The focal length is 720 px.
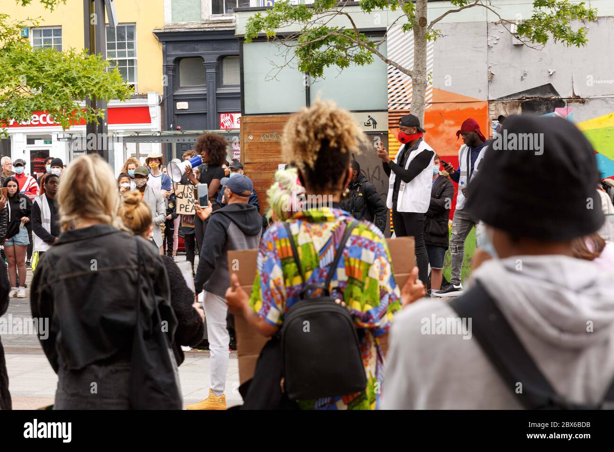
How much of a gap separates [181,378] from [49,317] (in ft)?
12.8

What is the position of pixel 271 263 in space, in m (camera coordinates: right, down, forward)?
(-0.14, 0.15, 2.92)

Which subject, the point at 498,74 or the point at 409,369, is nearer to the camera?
the point at 409,369

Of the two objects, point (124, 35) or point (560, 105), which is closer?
point (560, 105)

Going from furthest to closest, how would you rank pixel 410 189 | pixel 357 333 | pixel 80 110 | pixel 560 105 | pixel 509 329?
pixel 560 105, pixel 80 110, pixel 410 189, pixel 357 333, pixel 509 329

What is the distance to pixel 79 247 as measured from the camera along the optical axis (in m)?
3.16

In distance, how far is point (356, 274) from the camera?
9.58 ft

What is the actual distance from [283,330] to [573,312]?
1593mm

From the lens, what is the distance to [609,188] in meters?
9.19

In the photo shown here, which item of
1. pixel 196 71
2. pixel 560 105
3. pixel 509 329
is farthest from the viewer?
pixel 196 71

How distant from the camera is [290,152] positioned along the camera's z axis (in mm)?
3111

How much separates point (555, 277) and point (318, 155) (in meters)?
1.75

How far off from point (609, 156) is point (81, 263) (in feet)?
46.3

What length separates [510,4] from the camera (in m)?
15.7

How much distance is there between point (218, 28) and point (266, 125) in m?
10.0

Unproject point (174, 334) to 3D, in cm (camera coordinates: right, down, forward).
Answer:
(-70, 57, 379)

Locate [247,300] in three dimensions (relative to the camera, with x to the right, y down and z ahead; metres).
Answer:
(-0.26, 0.33, 3.17)

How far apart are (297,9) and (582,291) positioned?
11.2 metres

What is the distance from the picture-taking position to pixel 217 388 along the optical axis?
583 centimetres

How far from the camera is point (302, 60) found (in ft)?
41.1

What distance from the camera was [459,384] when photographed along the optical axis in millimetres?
1417

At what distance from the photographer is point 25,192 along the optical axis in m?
14.4

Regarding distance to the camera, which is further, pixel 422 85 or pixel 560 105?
pixel 560 105
